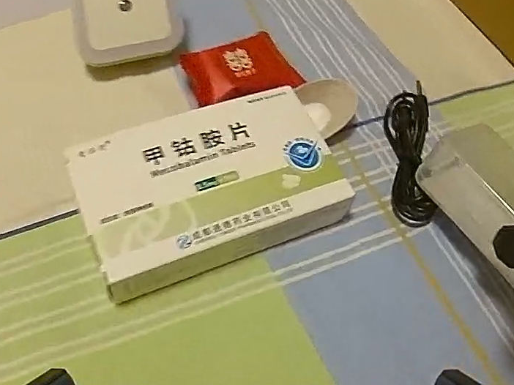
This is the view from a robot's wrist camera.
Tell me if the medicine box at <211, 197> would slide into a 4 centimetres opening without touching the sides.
No.
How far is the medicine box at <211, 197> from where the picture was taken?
240 millimetres.
